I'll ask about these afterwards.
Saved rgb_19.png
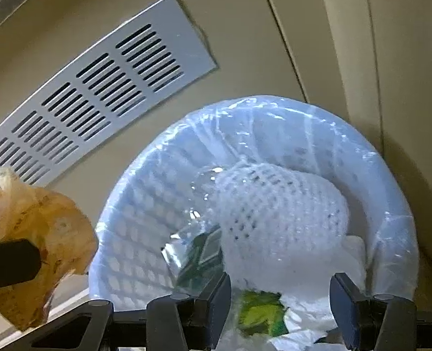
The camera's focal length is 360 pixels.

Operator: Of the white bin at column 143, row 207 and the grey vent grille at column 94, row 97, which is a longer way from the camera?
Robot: the white bin
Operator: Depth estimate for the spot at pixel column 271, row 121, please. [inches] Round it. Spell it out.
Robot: eleven inches
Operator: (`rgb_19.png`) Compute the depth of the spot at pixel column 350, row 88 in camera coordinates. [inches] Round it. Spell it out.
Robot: fourteen inches
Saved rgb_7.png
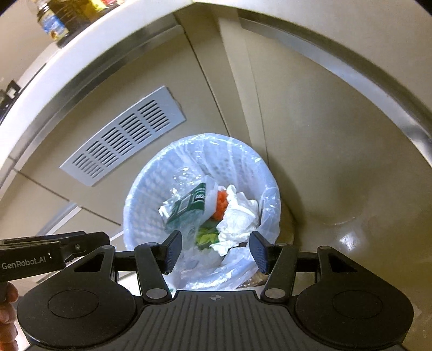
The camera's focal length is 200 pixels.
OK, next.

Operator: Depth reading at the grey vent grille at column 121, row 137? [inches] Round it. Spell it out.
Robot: twelve inches
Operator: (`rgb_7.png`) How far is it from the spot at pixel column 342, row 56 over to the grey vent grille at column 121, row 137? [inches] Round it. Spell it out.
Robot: twelve inches
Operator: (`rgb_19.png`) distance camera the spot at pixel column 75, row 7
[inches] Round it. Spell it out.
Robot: nine inches
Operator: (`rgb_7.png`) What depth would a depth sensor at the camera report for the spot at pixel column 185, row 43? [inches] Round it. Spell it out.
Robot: nine inches
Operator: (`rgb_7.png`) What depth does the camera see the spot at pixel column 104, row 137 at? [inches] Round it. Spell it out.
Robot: eleven inches
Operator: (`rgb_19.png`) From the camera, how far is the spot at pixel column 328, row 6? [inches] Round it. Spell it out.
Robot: eleven inches
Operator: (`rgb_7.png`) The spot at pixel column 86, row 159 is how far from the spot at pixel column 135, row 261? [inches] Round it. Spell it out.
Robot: twelve inches
